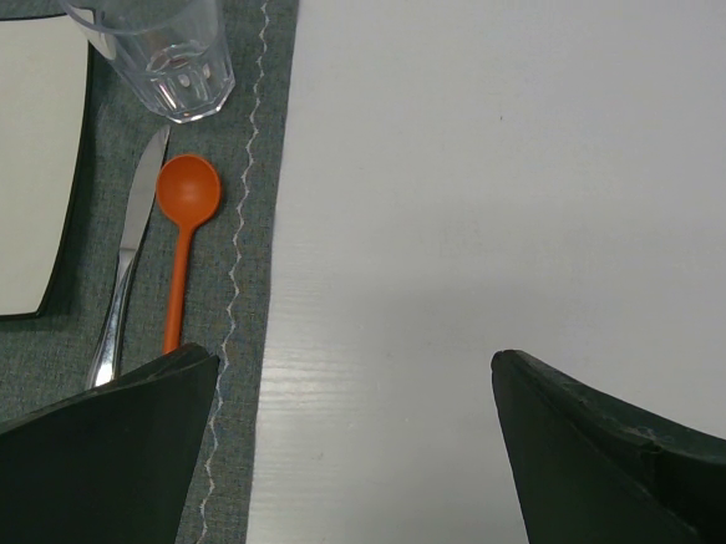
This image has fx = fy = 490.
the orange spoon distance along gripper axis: 7 in.
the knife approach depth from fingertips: 3 in.
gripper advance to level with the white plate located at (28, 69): 10 in.
